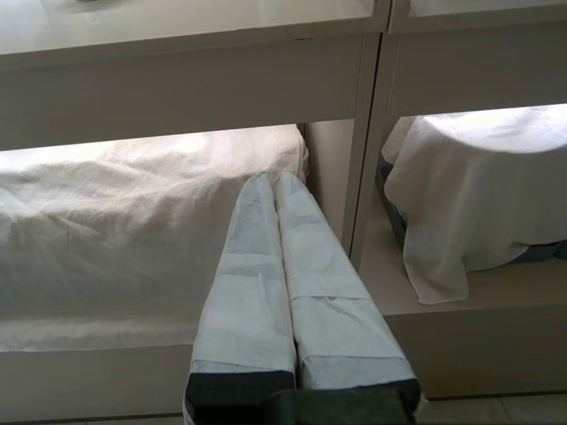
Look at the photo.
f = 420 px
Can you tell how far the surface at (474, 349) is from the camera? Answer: About 84.5 cm.
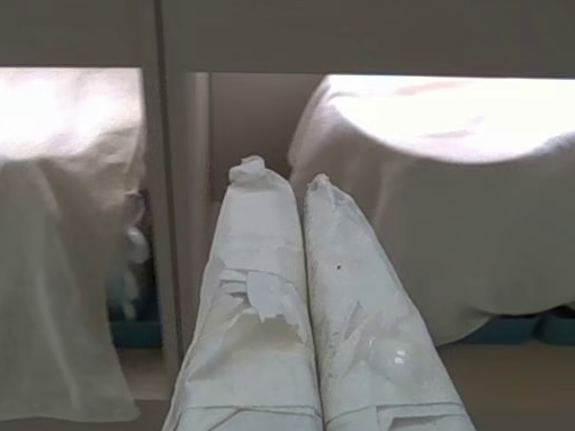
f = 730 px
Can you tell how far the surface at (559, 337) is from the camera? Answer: About 85.0 cm.
